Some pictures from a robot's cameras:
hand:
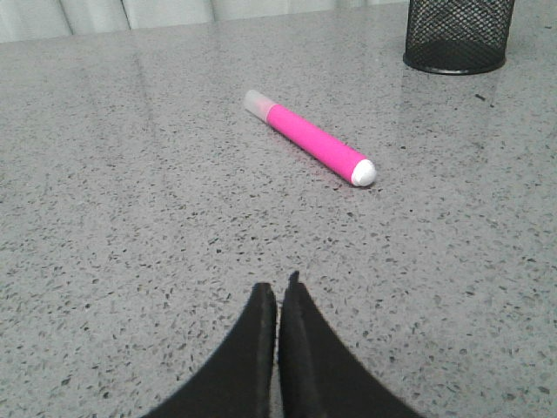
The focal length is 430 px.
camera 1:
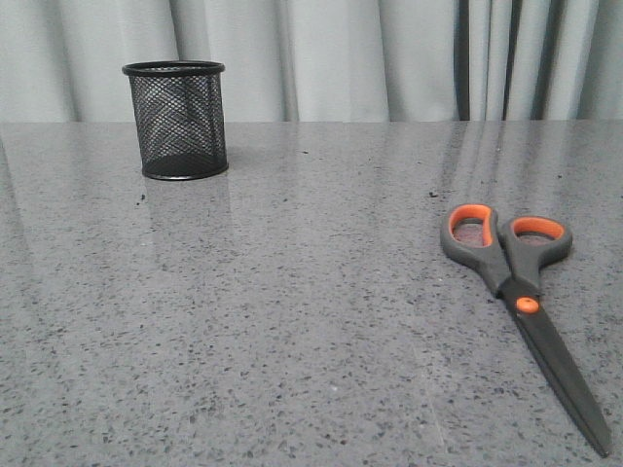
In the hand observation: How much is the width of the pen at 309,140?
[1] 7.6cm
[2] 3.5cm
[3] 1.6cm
3
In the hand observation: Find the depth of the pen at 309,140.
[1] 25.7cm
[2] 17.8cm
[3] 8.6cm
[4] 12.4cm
1
